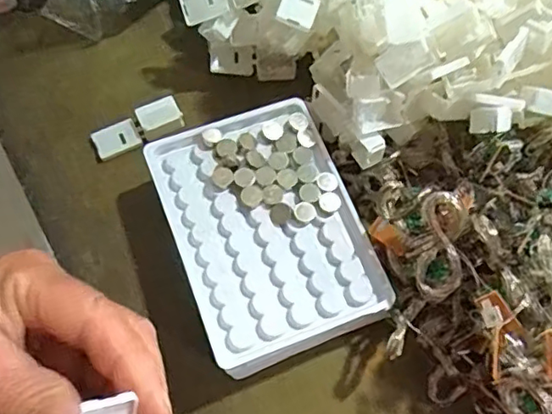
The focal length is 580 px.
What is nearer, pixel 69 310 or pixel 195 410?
pixel 69 310

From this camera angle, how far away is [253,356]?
0.920ft

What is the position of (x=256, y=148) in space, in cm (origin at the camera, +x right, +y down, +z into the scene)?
(-1.1, -3.2, 32.3)

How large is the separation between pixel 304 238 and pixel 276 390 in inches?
3.26

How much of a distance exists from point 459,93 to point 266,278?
138mm

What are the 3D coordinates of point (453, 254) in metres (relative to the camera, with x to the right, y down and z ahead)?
(0.085, 0.023, 0.273)

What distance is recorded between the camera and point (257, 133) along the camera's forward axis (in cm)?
32.9

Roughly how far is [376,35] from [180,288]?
17.5 cm

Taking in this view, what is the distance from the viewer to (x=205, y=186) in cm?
32.0

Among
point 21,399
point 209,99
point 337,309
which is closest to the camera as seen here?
point 21,399

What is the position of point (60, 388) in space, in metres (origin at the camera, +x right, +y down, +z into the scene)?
(-0.079, 0.067, 0.217)

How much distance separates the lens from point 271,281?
11.80 inches

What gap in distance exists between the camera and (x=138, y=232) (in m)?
0.340

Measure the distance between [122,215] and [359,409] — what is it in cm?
17.3

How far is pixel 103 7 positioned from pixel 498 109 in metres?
0.268

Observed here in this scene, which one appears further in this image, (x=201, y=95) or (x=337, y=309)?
(x=201, y=95)

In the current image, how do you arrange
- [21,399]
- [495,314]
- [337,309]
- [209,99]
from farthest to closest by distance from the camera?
[209,99], [337,309], [495,314], [21,399]

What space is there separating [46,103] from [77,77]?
1.03 inches

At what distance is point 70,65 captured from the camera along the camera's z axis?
1.281 ft

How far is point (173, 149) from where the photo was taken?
0.328 meters

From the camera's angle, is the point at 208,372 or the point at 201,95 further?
the point at 201,95

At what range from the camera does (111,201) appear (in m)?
0.351

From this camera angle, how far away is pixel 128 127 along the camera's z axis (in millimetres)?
364
